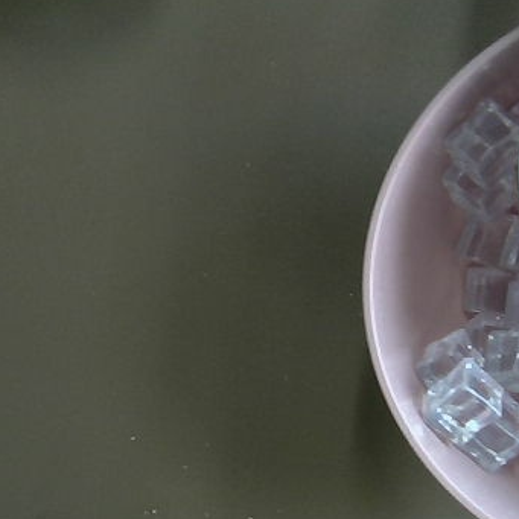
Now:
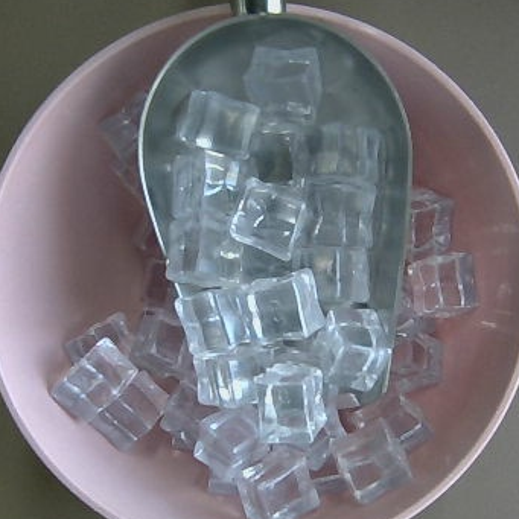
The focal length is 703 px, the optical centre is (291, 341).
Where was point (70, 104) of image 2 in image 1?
[433, 123]
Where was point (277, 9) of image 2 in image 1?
out of view
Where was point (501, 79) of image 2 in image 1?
out of view
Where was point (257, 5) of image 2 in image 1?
out of view
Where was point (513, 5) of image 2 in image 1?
out of view
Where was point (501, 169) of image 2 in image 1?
out of view
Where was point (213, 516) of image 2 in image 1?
out of view
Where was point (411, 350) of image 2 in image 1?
out of view
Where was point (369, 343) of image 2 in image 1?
out of view
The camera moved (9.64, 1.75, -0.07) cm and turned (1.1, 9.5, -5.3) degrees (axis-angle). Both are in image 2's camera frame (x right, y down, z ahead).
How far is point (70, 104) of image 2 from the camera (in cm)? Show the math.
Match in image 1: (433, 123)
Lens distortion: small
With the camera's turn undone = (433, 123) rotated by (-1.1, -9.5, 5.3) degrees = (333, 151)
Parallax in x = 333 - 70 = 263 px
Pixels from centre = 333 - 291 = 42 px
Depth = (focal length · move right - pixels from centre · move ahead) / parallax = (703 · 9.64 - 42 · (-0.07)) / 263 = (6776.92 - (-2.94)) / 263 = 6779.86 / 263 = 25.8 cm
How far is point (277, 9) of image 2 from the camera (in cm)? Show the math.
Match in image 1: out of view, so can't triangulate
Depth by eye ≈ 23.4 cm
